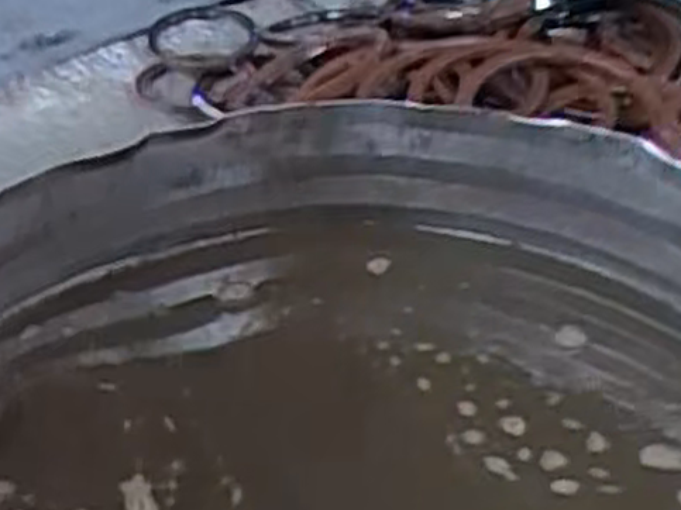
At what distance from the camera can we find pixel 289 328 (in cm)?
69.5

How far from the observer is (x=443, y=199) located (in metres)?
0.720

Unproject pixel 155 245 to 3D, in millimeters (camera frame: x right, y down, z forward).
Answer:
(-122, -6, 713)

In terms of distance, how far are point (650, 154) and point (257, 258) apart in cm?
26.0

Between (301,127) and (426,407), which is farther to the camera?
(301,127)

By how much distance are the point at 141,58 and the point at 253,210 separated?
0.957 m

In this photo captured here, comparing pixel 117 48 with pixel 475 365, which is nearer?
pixel 475 365

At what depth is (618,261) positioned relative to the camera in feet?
2.276

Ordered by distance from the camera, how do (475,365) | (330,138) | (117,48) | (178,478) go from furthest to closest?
(117,48) > (330,138) > (475,365) > (178,478)

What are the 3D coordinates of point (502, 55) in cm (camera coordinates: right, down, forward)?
(17.2, -21.4, 118.9)

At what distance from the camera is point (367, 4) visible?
1.857 meters

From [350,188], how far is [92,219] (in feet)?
0.555

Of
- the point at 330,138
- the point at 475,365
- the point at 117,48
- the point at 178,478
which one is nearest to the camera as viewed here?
the point at 178,478

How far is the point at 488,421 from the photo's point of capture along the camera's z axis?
0.601 metres

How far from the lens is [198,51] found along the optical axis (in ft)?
5.574

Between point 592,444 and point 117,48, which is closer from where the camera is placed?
point 592,444

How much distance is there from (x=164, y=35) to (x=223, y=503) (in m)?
1.303

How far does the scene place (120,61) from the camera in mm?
1597

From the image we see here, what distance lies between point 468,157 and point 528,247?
0.072 metres

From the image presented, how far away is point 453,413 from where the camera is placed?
0.604 metres

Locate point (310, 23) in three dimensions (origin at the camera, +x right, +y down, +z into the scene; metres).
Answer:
(-0.048, -0.379, 1.778)

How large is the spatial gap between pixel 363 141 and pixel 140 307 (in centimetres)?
18.4

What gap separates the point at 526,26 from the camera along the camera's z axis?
1.338 m
